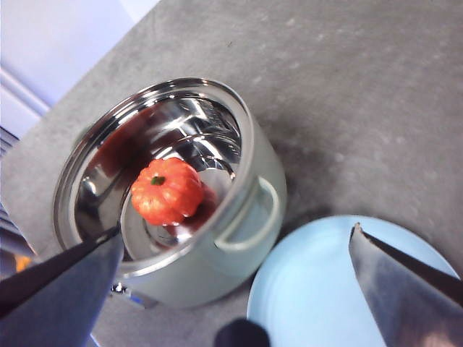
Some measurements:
The depth of the pumpkin is 351mm.
The width across the pumpkin works out to 76mm.
